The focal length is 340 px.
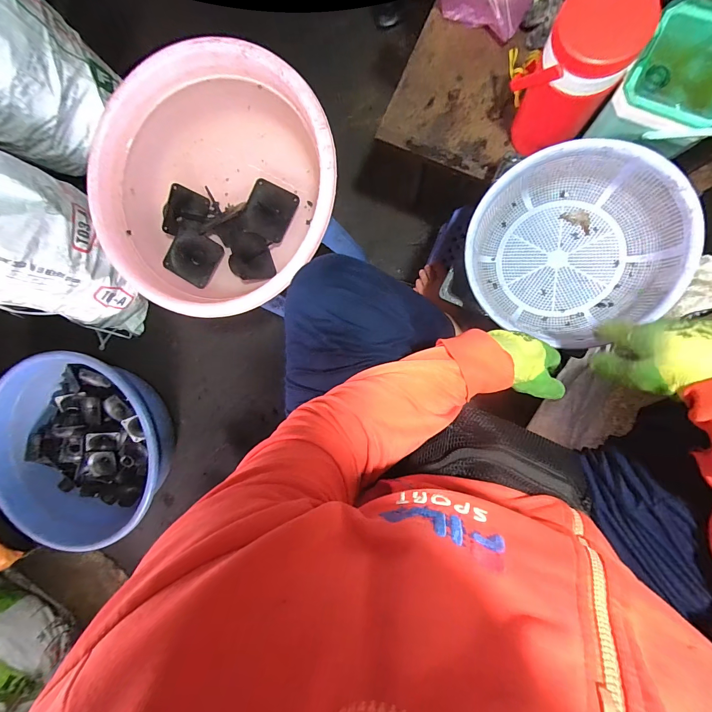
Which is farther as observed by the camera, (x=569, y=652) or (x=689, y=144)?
(x=689, y=144)

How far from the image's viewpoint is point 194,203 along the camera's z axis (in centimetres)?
63.9

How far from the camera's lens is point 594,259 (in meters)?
0.504

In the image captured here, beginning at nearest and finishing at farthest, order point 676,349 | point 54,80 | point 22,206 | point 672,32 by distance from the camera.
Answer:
point 676,349 → point 672,32 → point 22,206 → point 54,80

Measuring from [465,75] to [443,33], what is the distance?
0.086 meters

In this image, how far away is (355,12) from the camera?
91.4cm

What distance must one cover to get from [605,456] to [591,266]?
288 millimetres

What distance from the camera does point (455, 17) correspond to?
59.1 cm

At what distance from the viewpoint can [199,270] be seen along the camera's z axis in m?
0.657

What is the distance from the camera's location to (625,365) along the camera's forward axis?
316 mm

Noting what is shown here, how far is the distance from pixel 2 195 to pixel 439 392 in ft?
3.550

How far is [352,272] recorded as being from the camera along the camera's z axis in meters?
0.431

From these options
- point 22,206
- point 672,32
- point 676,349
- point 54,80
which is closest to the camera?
point 676,349

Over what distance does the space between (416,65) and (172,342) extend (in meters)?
1.117

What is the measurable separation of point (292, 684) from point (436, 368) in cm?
27.5

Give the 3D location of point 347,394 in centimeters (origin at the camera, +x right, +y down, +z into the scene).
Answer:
(-0.9, 3.9, 34.9)

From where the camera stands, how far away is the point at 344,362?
393 mm

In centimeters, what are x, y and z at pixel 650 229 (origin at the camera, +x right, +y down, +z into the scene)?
(40.8, -17.6, 46.7)

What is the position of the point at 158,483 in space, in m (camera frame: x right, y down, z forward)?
(-0.641, 0.413, 1.092)

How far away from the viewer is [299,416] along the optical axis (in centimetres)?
34.4

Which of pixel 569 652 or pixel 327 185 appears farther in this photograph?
pixel 327 185

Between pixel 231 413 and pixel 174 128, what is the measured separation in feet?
2.750

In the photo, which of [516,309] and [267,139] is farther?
[267,139]
